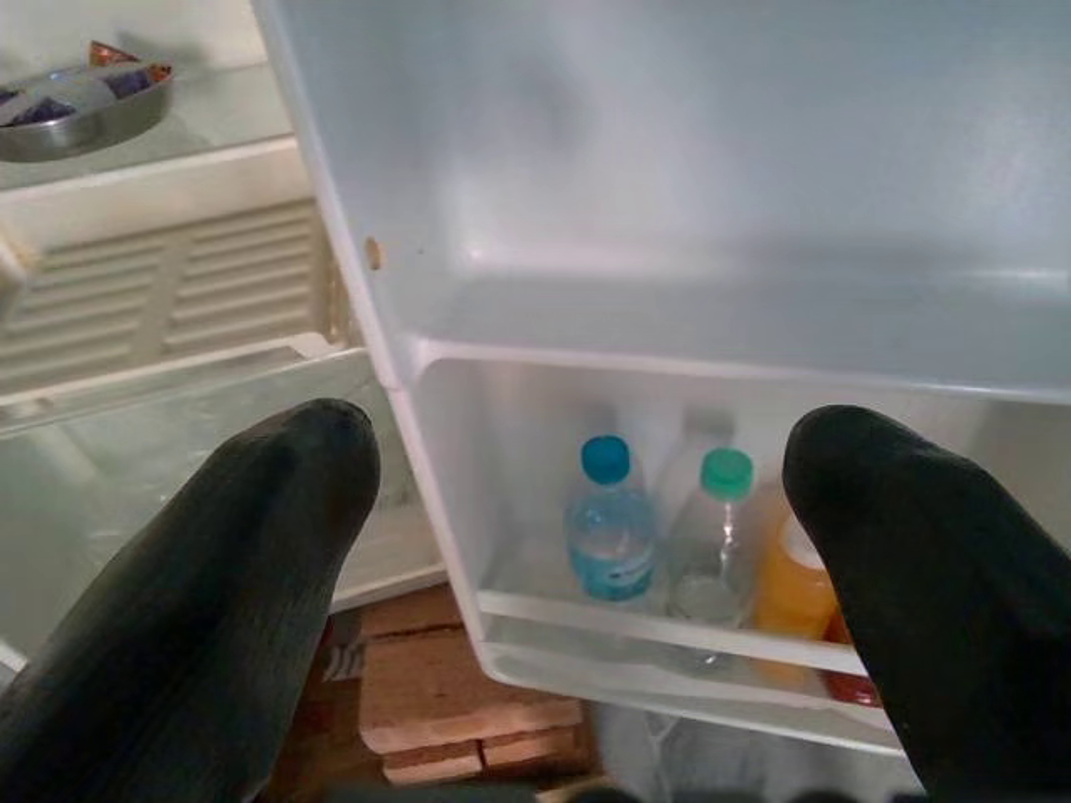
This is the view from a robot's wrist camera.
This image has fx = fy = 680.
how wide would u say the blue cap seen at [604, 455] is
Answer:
1.2 in.
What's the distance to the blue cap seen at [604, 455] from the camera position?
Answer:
16.4 in.
